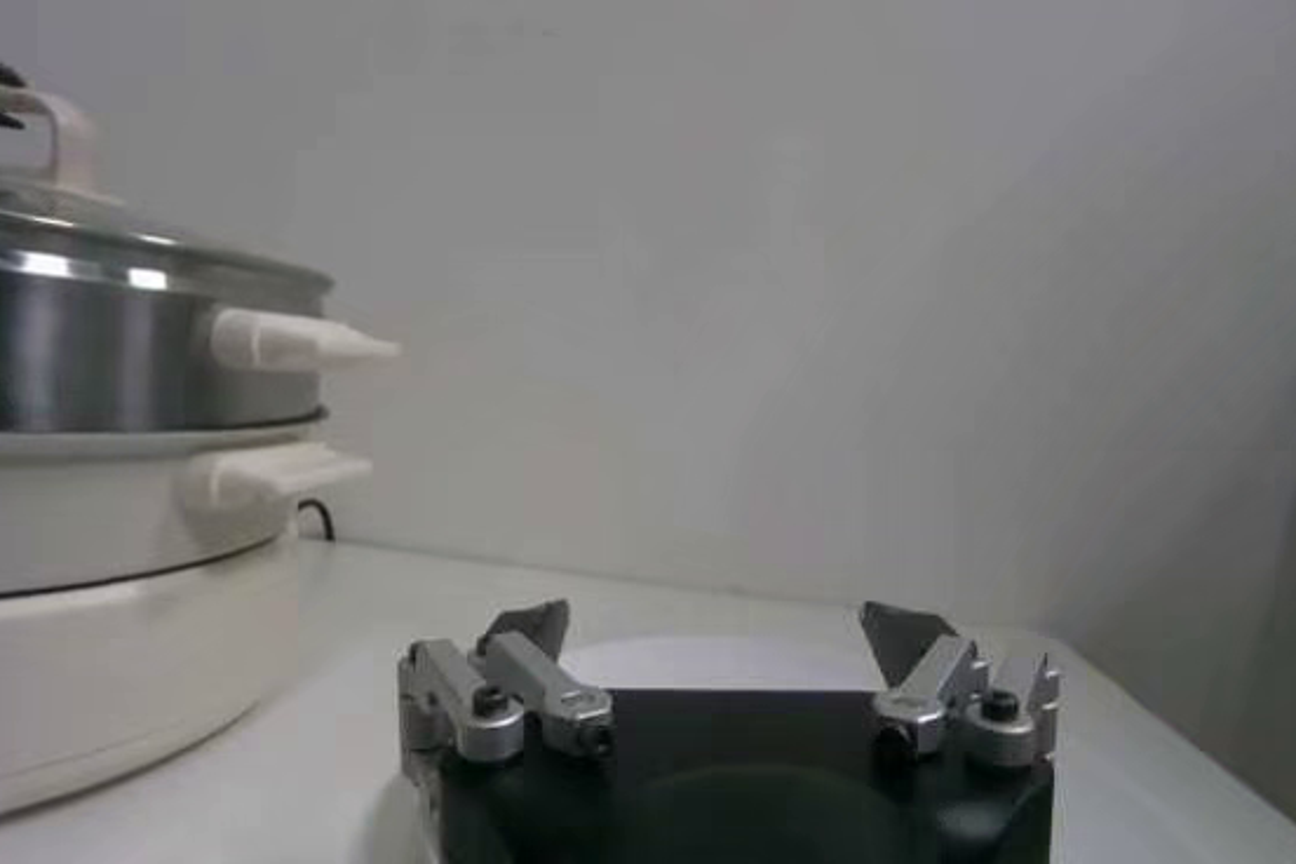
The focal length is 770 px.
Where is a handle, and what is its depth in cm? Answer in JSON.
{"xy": [259, 475], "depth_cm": 30.8}
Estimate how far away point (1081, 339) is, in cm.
62.7
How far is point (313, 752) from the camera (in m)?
0.366
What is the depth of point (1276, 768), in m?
0.652
